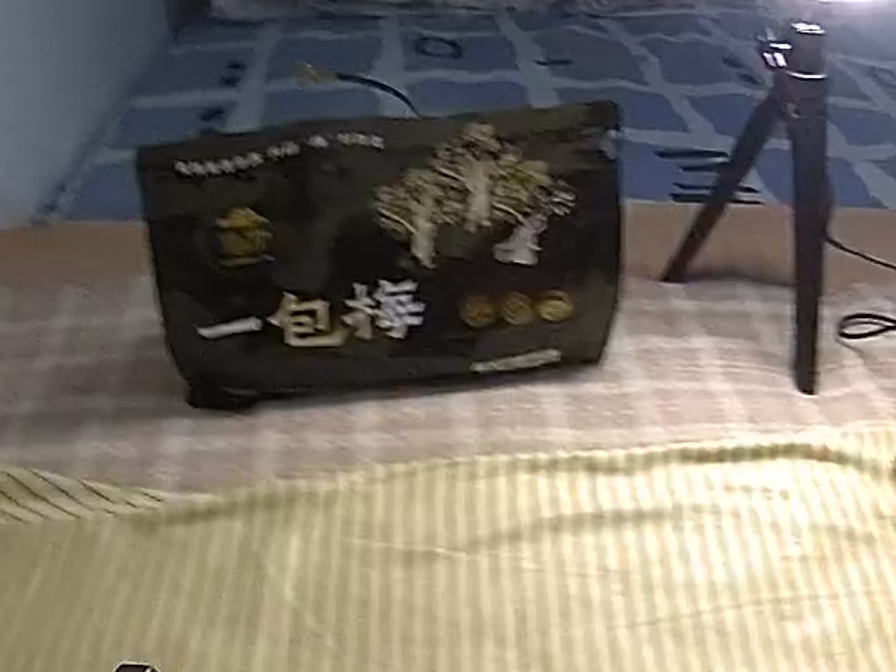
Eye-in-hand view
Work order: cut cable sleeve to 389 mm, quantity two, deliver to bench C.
Operator: Need depth of the black gold-printed bag located at (392, 260) from the camera. (Unit: mm) A rough figure will do. Say it as you would aloud.
Robot: four hundred forty-three millimetres
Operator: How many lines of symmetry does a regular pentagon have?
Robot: A regular pentagon has five lines of symmetry.
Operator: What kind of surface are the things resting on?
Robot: They are resting on layered fabrics, including a pinkish checked cloth.
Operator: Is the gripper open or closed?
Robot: I can't tell, because the gripper's jaws aren't clearly visible in the photo.
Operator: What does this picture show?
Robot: A black package with gold and white printing stands on layered patterned fabrics, with a small black tripod to its right.
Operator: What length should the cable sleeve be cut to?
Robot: 389 mm
